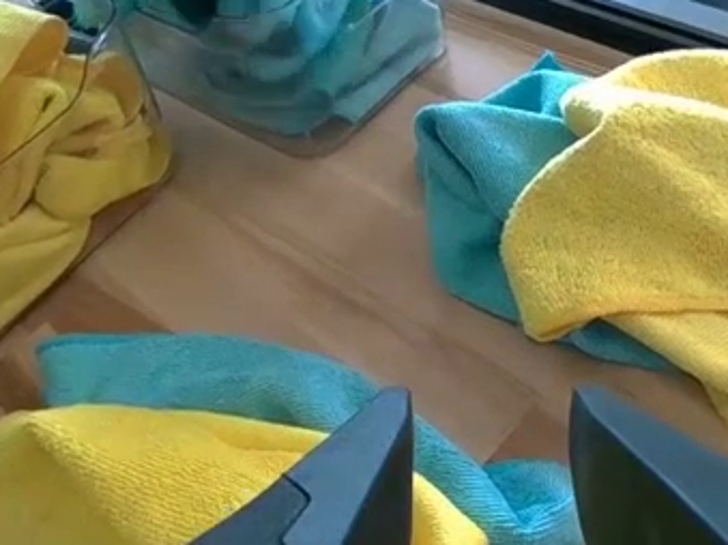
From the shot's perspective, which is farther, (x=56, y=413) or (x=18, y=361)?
(x=18, y=361)

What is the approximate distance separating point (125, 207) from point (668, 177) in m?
0.33

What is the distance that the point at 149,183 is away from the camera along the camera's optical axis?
0.45m

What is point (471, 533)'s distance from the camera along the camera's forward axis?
0.23 metres

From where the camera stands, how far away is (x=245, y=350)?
1.086ft

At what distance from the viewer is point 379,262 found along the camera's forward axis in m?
0.38

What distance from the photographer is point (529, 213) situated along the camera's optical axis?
305 mm

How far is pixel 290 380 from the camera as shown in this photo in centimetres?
31.1

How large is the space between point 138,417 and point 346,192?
0.19 metres

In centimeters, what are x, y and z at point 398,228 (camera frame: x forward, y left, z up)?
(39.5, -2.0, 2.5)

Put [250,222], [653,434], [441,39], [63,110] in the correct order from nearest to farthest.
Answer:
[653,434], [63,110], [250,222], [441,39]

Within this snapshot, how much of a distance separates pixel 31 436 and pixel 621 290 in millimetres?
239

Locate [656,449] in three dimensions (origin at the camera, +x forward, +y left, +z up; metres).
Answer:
(0.078, -0.034, -0.021)

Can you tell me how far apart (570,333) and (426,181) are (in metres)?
0.12

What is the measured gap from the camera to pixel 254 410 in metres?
0.31

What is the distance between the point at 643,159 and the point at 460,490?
155mm

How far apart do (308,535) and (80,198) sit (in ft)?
1.28

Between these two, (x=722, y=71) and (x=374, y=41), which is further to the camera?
(x=374, y=41)

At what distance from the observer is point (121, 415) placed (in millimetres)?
284

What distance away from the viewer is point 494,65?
466mm

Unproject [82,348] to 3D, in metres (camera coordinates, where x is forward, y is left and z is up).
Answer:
(0.350, 0.135, -0.037)

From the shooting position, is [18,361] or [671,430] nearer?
[671,430]

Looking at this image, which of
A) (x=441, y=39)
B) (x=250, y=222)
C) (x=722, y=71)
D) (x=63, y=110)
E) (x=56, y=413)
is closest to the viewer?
(x=56, y=413)
